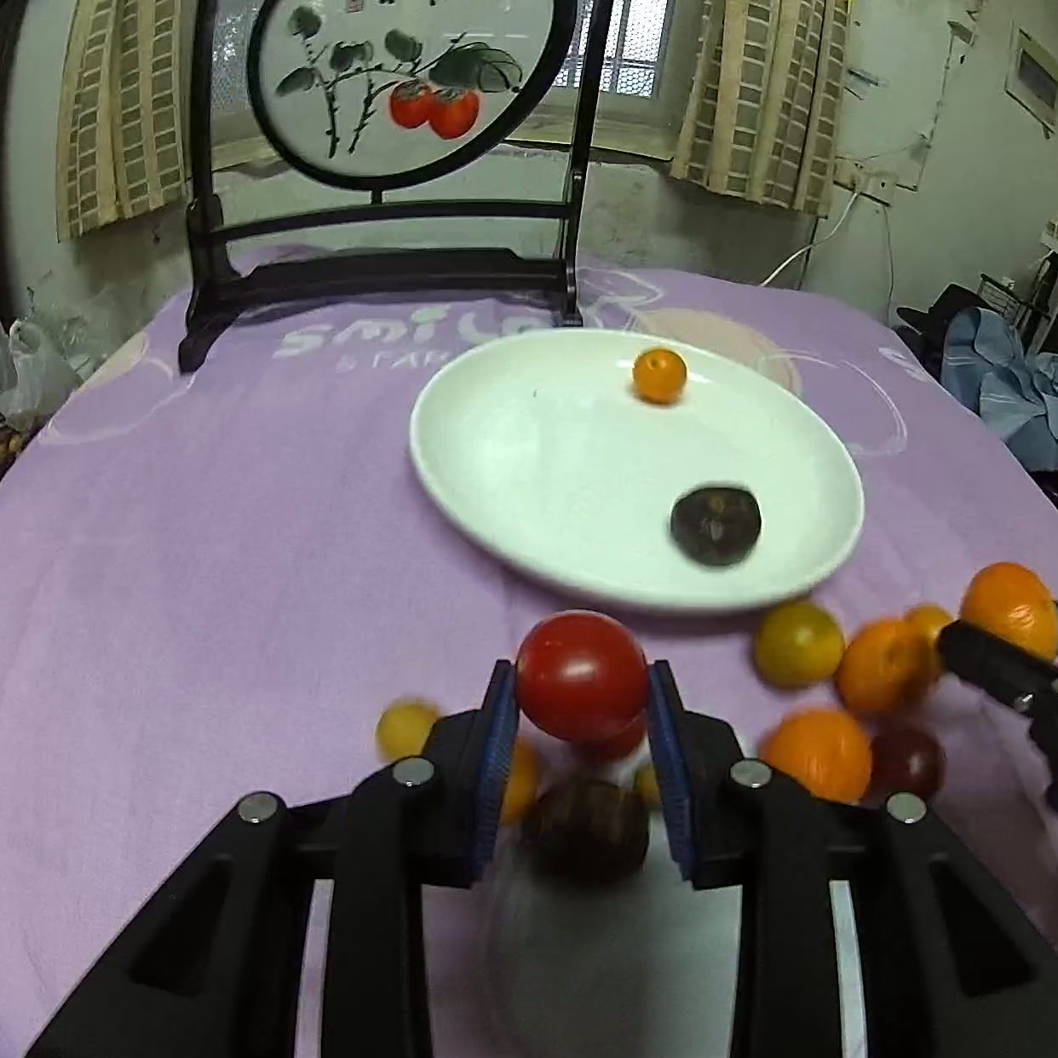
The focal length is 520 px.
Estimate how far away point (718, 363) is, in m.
0.362
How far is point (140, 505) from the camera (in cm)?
22.3
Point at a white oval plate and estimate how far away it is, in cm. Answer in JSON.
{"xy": [534, 444], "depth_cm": 30.3}
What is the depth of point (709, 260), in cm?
102.0
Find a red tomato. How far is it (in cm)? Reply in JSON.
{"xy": [581, 667], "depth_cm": 10.4}
